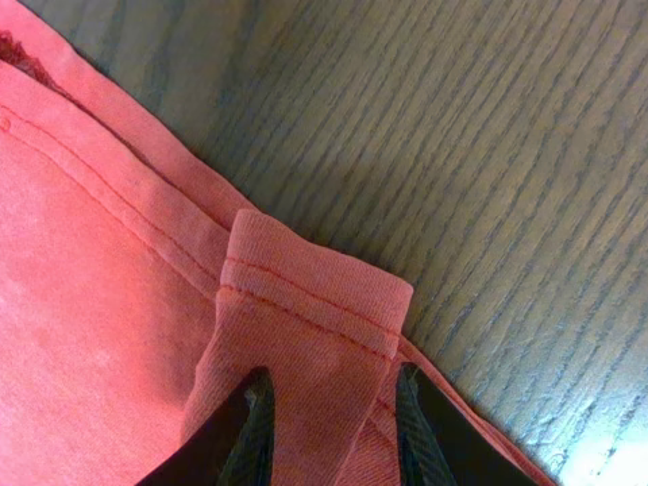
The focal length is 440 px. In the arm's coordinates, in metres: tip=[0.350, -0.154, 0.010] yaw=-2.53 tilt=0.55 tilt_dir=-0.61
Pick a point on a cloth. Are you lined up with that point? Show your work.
Cloth: at (110, 288)
Spot straight below the gripper: (342, 388)
Error right in the picture ~ -0.073 m
Error up in the picture ~ 0.023 m
Picture right, in the arm's axes = (cos(yaw), sin(yaw)) = (cos(-2.53), sin(-2.53)) = (-0.819, -0.574)
Picture up, in the arm's axes = (-sin(yaw), cos(yaw)) = (0.574, -0.819)
Move = error right * picture right + error up * picture up = -0.073 * (-0.819, -0.574) + 0.023 * (0.574, -0.819) = (0.073, 0.023) m
Target = tip + move = (0.350, -0.154) + (0.073, 0.023) = (0.423, -0.131) m
Length of the move = sqrt(0.073**2 + 0.023**2) = 0.077 m
Lined up (within 0.02 m)? 0.077 >= 0.02, so no
